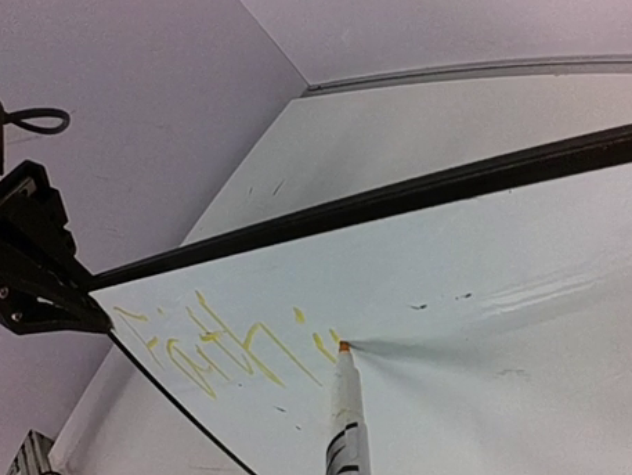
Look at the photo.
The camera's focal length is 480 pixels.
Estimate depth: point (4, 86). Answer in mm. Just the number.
536
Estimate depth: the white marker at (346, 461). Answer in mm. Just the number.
97
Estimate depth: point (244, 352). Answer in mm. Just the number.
176
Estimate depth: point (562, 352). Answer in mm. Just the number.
108
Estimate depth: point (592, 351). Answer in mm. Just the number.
103
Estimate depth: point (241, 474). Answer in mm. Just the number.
366
